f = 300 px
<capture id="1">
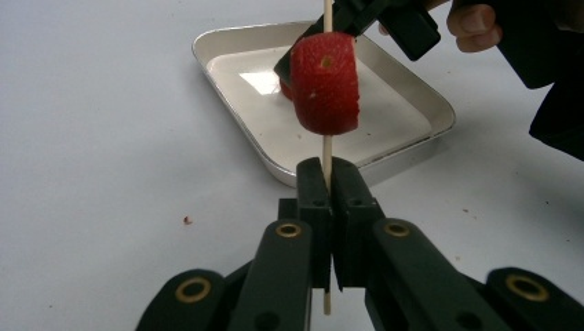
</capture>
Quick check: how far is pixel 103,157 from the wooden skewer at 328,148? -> 4.9 inches
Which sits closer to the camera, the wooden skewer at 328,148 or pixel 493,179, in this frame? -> The wooden skewer at 328,148
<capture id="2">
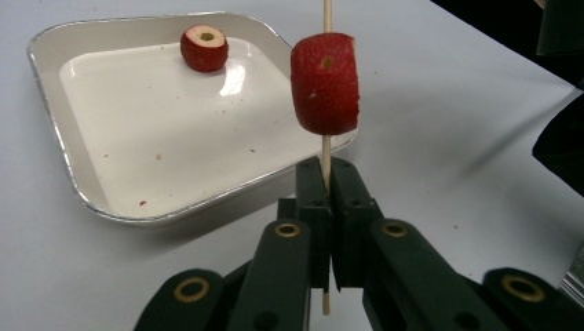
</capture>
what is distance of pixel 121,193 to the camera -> 5.3 inches
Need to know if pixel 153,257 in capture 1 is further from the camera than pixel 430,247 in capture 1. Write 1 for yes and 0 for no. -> 1
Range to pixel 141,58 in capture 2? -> 7.7 inches
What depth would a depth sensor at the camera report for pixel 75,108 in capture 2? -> 6.3 inches
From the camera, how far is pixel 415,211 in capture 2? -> 6.8 inches
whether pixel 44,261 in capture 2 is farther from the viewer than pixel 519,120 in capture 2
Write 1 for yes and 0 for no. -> 0
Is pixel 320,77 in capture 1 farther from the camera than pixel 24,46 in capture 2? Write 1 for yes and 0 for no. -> 0
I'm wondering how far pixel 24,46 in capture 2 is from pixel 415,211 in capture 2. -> 10.1 inches
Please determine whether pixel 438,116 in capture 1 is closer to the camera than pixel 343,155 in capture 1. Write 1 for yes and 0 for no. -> 0
